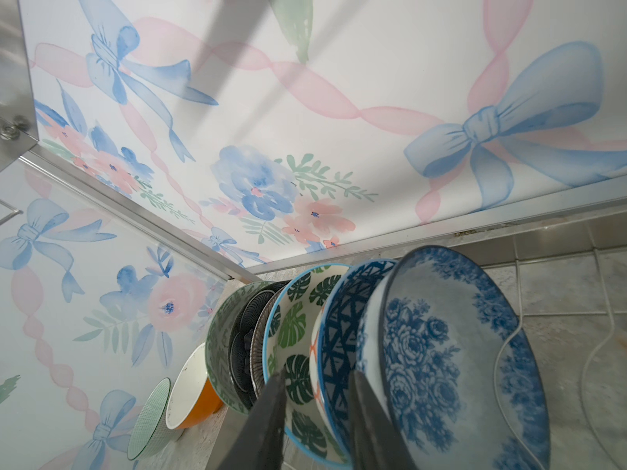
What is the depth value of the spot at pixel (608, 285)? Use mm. 172
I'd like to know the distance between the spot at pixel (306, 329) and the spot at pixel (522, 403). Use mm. 147
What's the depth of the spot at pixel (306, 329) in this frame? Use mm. 225
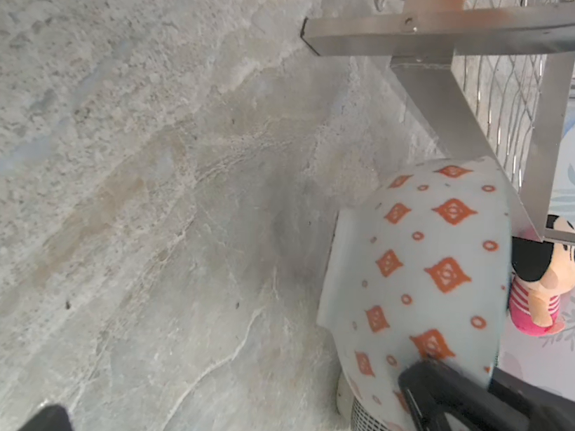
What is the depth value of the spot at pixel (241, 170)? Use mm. 210
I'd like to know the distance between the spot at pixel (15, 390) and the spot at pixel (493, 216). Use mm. 159
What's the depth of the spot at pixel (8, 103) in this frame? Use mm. 131
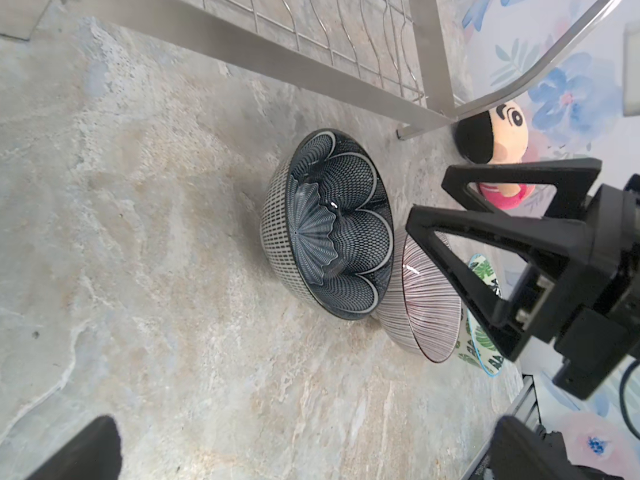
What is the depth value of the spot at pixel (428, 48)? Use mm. 416
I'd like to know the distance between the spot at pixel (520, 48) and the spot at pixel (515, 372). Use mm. 554
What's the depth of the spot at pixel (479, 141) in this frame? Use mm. 567
